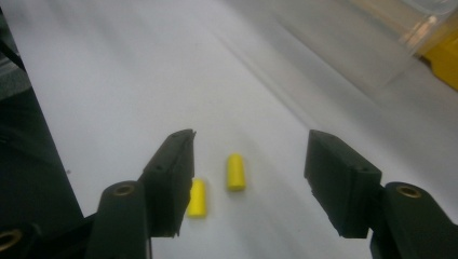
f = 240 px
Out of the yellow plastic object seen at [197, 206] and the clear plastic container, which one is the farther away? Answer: clear plastic container
